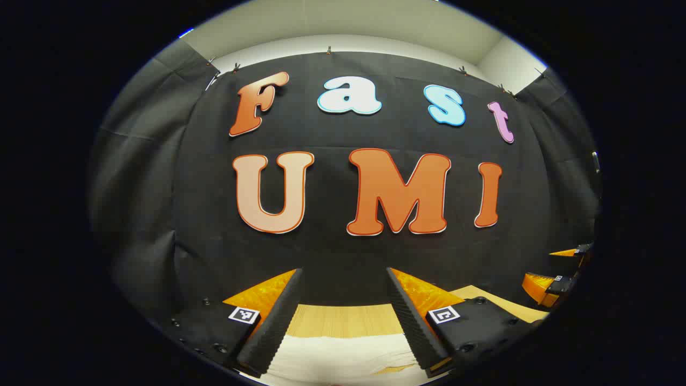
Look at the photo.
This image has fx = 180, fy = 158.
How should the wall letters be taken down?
Gently, by the edges, to avoid bending them
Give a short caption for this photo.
Colourful lettering seen through a fisheye lens
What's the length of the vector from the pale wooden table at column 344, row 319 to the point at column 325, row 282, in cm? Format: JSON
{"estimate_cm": 22.5}
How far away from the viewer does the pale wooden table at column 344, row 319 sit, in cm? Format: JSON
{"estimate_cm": 53.6}
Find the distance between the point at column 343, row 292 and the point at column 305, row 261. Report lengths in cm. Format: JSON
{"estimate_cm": 21.5}
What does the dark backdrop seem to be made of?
Black fabric
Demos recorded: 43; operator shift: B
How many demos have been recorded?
43 demos have been recorded.
